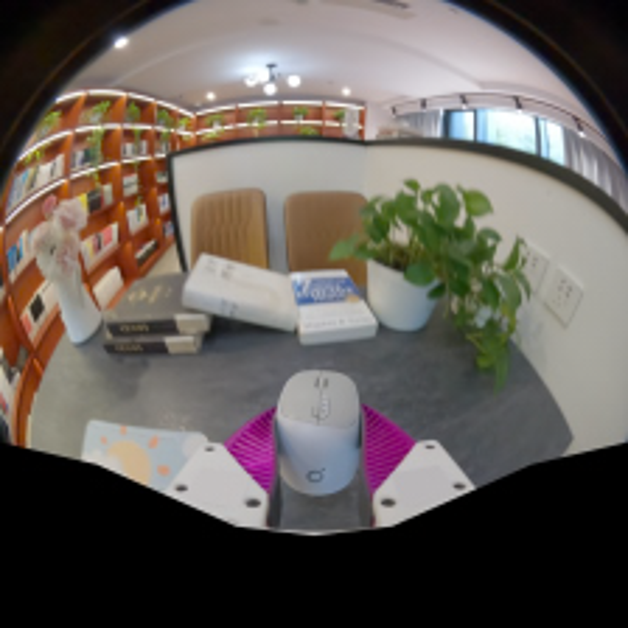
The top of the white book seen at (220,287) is 0.105 metres above the tabletop.
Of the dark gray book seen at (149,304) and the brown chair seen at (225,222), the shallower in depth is the dark gray book.
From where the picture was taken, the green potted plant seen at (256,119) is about 3.216 metres away.
